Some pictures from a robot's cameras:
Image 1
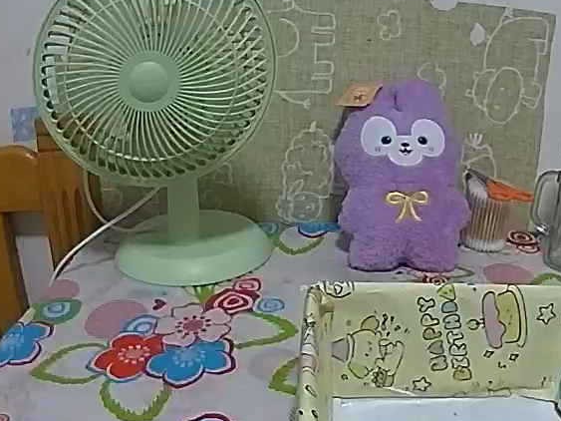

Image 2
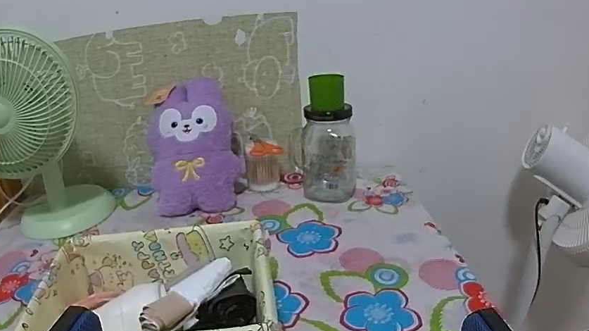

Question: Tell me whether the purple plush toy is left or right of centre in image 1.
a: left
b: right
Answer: b

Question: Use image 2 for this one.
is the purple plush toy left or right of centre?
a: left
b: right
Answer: a

